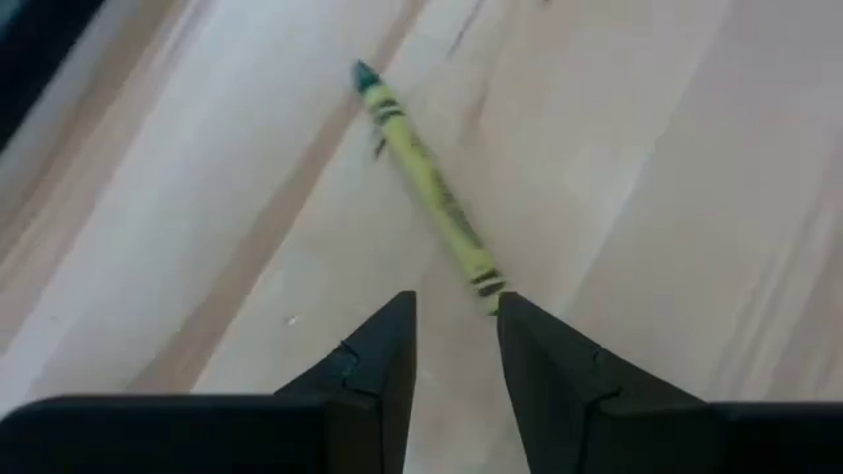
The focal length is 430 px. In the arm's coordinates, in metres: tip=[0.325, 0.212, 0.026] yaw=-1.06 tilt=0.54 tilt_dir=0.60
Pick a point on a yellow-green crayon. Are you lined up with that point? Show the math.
Yellow-green crayon: pixel (428, 187)
Where the gripper would land: (462, 315)
Offset right in the image ≈ -0.010 m
Offset up in the image ≈ 0.039 m
Image right, in the arm's axes = (cos(yaw), sin(yaw)) = (cos(-1.06), sin(-1.06)) = (0.489, -0.872)
Image up, in the arm's axes = (-sin(yaw), cos(yaw)) = (0.872, 0.489)
Move = offset right · image right + offset up · image up = -0.010 · (0.489, -0.872) + 0.039 · (0.872, 0.489) = (0.029, 0.028) m
Goal = tip + move = (0.325, 0.212) + (0.029, 0.028) = (0.354, 0.240) m
Length of the move = √(0.029² + 0.028²) = 0.040 m
Lined up (within 0.02 m)? 0.040 ≥ 0.02, so no
